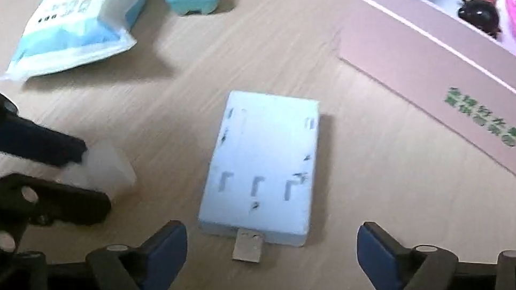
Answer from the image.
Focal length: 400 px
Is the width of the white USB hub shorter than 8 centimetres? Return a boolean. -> True
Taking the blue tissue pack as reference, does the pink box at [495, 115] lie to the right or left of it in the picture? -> Right.
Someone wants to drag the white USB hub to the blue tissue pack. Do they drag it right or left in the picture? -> Left.
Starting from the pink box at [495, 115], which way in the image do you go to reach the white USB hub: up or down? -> Down.
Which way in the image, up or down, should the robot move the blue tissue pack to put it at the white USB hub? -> Down.
